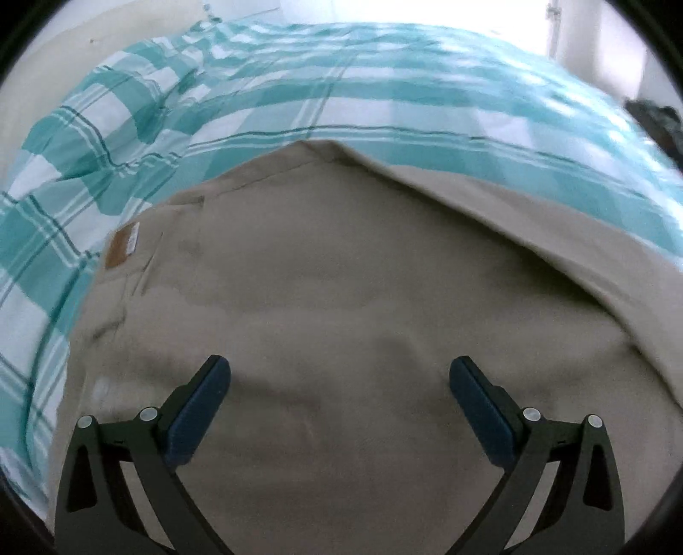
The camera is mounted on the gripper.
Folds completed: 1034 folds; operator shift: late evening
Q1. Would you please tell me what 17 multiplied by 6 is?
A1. It is 102.

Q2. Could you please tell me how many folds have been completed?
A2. 1034 folds have been completed.

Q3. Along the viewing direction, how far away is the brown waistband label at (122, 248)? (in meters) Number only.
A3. 0.161

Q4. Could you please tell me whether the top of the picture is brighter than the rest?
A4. Yes, the top edge is very bright and looks washed out, while the rest is more softly lit.

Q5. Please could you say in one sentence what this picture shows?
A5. It shows a robot-style gripper held open over a greyish-brown piece of clothing or fabric lying on a checked cloth.

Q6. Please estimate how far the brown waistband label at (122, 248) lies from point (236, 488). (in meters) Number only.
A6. 0.195

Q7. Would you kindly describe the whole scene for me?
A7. A greyish-brown garment or piece of fabric is spread over a teal and white checked cloth. Two dark gripper fingers with blue pads reach in from the bottom of the view. The background is pale and bright, with a dark item at the right edge.

